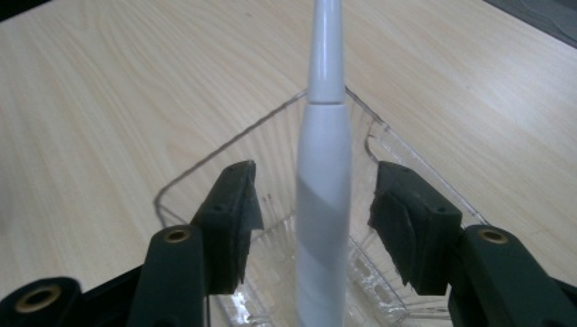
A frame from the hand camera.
- Which is the closer of the two, point (109, 138) or the toothbrush @ (325, 183)? Reply in plain English.
- The toothbrush @ (325, 183) is closest.
- At what distance from the camera does point (75, 236) appear? Roughly is fine. Reply in plain English.
- It's about 219 mm away.
- Tell me the distance from the viewpoint to point (161, 198). Roughly is fine. Reply in plain English.
- The camera is 114 mm from point (161, 198).
- How far does point (75, 236) sit from the toothbrush @ (325, 183)? Roughly is fine. Reply in plain English.
- Around 210 mm, point to point.
- What is the Euclidean distance between point (199, 181) and point (123, 207)? Roughly is fine. Reply in plain English.
- 149 mm or so.
- Estimate the distance between the camera and point (109, 175). Roughly is fine. Reply in plain English.
- About 242 mm.
